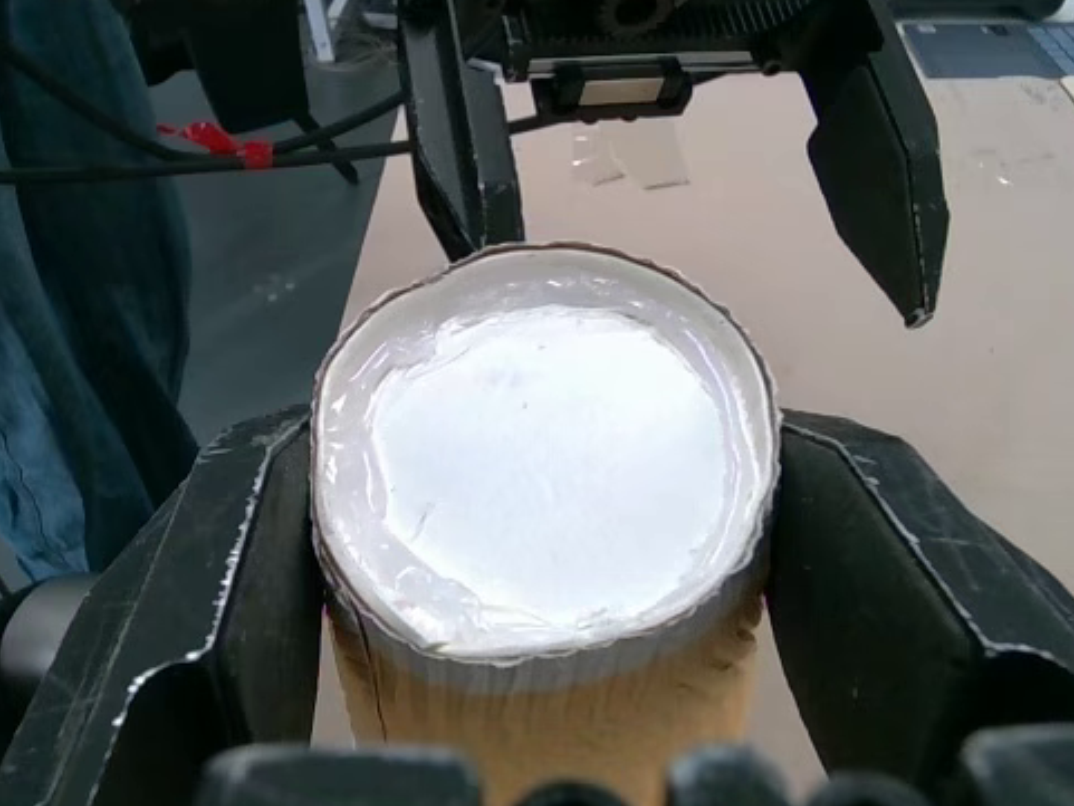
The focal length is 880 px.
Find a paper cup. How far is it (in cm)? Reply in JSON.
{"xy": [550, 425], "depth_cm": 9.8}
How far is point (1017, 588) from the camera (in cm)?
6.3
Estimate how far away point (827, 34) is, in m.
0.18
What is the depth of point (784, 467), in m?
0.09
